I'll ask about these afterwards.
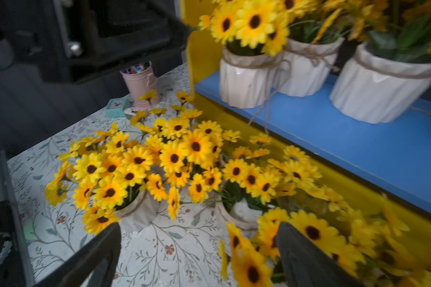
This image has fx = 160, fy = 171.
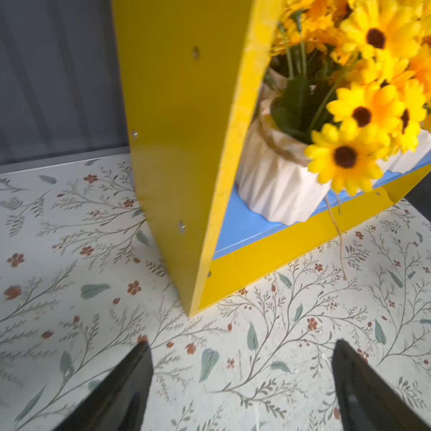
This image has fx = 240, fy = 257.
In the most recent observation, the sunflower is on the right.
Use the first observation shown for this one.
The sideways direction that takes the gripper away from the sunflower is right.
